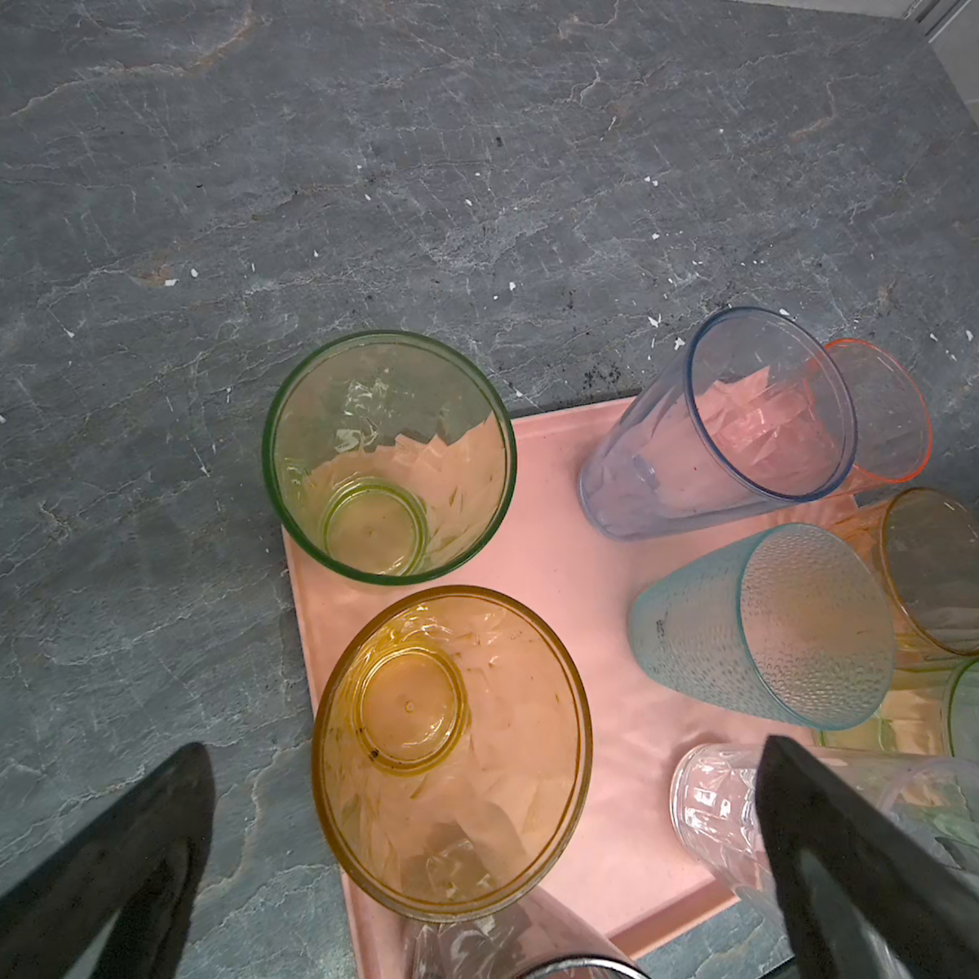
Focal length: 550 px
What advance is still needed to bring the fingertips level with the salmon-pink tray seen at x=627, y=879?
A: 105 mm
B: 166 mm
A
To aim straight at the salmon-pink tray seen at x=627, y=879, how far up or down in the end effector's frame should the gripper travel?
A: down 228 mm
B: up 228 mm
A
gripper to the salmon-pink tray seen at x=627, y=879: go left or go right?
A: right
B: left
A
